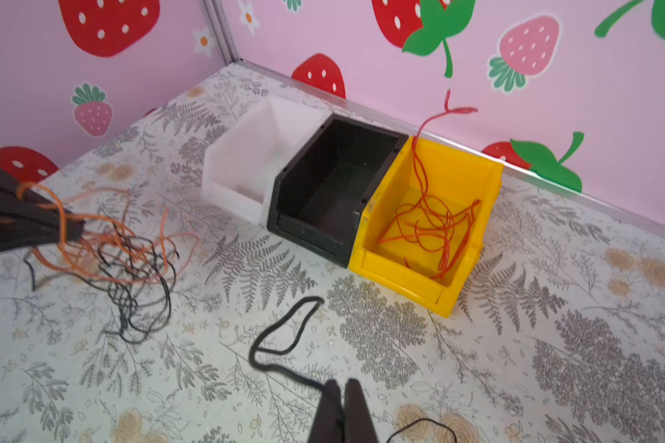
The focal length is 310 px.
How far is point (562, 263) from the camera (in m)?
0.371
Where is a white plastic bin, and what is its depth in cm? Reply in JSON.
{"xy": [232, 200], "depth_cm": 41.8}
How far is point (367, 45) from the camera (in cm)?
52.9
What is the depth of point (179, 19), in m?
0.663
